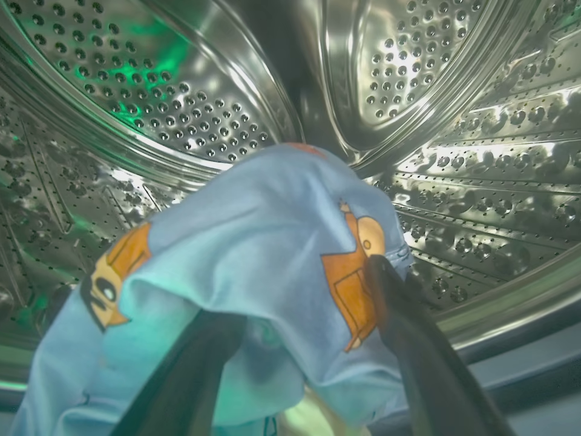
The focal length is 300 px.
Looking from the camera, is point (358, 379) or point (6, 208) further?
point (6, 208)

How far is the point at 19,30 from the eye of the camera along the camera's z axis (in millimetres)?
282

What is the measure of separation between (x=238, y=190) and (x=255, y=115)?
27.2cm

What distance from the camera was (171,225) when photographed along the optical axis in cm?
9.7

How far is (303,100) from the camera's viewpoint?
0.326 meters

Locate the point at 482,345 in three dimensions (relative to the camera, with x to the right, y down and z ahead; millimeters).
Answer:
(87, 58, 124)

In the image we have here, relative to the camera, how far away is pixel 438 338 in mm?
68

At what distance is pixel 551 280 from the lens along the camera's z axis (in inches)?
4.75

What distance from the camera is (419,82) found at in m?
0.336

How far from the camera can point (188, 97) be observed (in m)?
0.336

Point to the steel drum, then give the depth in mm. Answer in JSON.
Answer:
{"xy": [476, 151], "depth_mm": 289}

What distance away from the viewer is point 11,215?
0.784 ft

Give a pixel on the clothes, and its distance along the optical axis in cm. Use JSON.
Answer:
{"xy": [253, 235], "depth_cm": 9.3}

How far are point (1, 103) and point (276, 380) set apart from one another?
0.341 meters

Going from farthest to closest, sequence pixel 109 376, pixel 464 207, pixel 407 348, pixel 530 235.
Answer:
1. pixel 464 207
2. pixel 530 235
3. pixel 109 376
4. pixel 407 348

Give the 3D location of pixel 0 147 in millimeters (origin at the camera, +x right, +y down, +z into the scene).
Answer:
(-237, -58, 255)

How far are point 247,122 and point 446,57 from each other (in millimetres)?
235

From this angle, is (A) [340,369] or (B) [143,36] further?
(B) [143,36]

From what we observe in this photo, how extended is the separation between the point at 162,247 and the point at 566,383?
0.499ft
